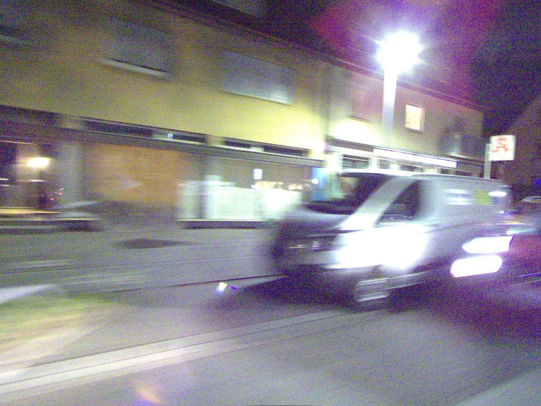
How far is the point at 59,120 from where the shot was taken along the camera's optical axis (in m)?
10.1

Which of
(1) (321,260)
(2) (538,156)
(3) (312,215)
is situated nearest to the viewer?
(1) (321,260)

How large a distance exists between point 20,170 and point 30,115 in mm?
3542

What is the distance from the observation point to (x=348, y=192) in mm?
6489

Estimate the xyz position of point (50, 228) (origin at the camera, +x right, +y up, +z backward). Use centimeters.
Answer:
(-584, -66, -912)

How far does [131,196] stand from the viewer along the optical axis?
1032 cm

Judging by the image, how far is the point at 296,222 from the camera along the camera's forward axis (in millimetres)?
4642

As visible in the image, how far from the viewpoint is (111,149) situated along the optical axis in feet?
32.8

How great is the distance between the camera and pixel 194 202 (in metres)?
12.3

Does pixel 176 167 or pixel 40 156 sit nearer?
pixel 176 167

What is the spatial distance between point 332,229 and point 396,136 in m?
14.0

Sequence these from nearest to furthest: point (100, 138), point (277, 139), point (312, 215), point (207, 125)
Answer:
point (312, 215) → point (100, 138) → point (207, 125) → point (277, 139)

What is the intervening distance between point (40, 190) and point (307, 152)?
13.0 meters

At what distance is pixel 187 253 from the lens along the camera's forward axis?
24.4 feet

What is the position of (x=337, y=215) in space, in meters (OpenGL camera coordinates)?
(0.92, -0.16, -4.50)

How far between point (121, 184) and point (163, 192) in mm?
1251

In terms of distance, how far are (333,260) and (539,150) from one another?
3478cm

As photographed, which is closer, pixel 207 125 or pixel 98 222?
pixel 98 222

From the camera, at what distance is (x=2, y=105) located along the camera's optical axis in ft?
31.0

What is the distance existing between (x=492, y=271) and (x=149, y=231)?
28.1 ft

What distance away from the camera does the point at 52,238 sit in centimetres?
844

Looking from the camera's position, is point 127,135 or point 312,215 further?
point 127,135

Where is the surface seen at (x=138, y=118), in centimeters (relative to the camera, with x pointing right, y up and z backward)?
(-420, 260, -1086)
